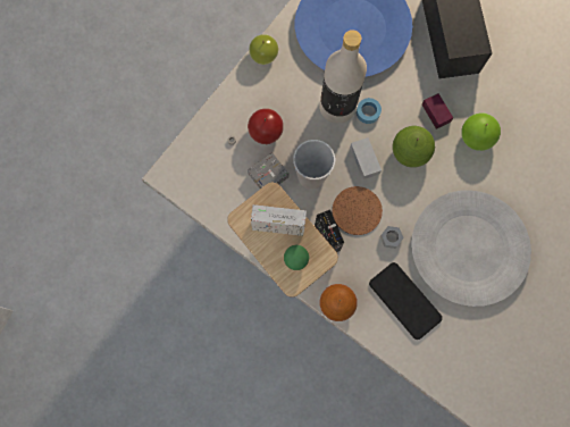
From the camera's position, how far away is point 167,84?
7.471 ft

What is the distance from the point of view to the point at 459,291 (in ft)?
4.517

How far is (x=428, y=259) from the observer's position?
54.79 inches

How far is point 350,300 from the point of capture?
1.321 meters

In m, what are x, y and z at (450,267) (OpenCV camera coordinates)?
(0.323, 0.105, 1.395)

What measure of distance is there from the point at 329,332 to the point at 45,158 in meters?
1.046

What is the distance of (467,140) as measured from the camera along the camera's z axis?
55.78 inches

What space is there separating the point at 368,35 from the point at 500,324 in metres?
0.653

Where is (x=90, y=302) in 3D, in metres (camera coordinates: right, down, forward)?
(-0.589, 0.270, 2.107)

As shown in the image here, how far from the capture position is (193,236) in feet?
7.082

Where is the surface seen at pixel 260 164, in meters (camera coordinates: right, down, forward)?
(-0.050, -0.100, 1.416)

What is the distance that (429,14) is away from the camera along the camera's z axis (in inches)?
58.73

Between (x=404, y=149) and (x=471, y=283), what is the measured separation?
0.291 metres

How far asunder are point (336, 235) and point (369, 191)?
160 mm

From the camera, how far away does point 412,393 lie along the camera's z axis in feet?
6.749

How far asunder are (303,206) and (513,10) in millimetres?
631

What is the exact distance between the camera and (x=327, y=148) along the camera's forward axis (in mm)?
1347
